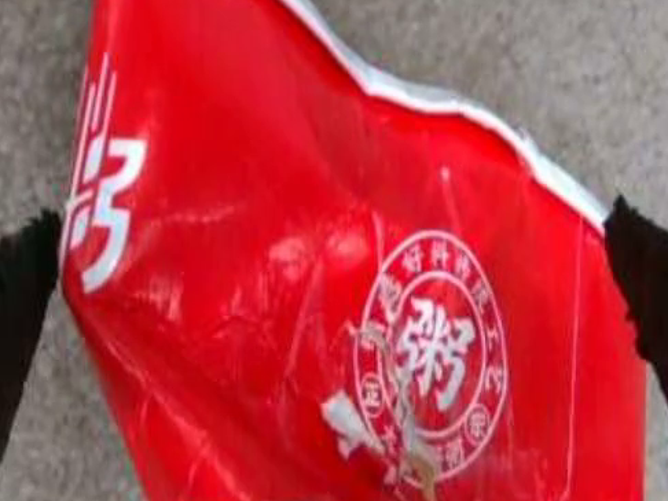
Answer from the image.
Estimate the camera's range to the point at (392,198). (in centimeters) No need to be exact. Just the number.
14

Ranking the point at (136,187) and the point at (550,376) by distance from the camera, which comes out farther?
point at (550,376)

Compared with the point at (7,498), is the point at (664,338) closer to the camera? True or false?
True.

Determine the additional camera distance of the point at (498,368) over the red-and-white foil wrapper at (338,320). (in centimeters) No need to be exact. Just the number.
2

